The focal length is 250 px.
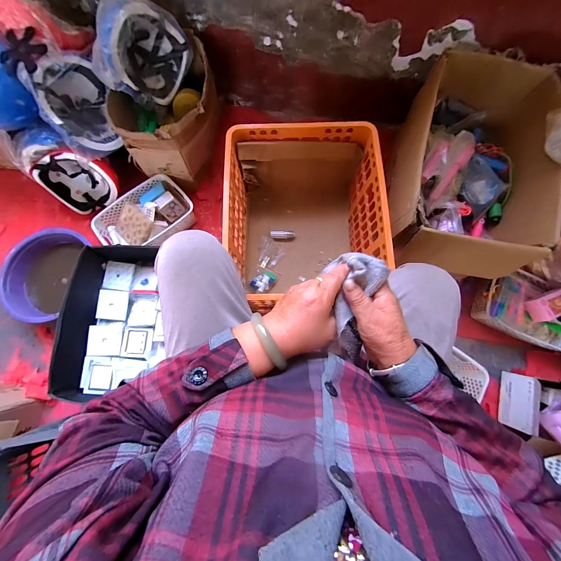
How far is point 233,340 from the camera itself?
286mm

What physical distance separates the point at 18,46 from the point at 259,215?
0.732 m

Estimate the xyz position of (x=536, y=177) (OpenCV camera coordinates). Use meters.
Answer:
(0.697, -0.282, 0.683)

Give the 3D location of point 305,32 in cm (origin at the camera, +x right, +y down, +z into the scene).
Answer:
(7.5, -73.4, 74.1)

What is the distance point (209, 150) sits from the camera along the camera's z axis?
2.846 feet

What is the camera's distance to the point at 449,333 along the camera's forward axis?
41.5 cm

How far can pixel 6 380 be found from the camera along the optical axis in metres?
0.796

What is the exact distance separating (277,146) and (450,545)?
794 millimetres

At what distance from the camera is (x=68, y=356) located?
68.0 centimetres

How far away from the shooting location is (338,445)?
0.206 metres

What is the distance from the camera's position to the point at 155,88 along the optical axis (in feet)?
2.491

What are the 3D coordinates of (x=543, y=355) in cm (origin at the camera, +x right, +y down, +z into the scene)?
(83.4, 23.9, 79.5)

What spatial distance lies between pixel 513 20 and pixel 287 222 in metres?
0.814

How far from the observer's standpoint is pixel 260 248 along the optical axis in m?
0.860

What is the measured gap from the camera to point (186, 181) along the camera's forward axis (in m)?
0.894

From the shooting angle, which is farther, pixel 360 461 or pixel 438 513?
pixel 360 461

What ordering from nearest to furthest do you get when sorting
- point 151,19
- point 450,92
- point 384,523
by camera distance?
point 384,523
point 151,19
point 450,92

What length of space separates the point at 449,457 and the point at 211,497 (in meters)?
0.205

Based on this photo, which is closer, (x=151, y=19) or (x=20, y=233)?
(x=151, y=19)

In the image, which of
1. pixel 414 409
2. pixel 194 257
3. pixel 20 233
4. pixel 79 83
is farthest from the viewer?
pixel 20 233

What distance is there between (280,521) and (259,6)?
1.054 metres

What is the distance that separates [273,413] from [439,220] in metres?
0.721
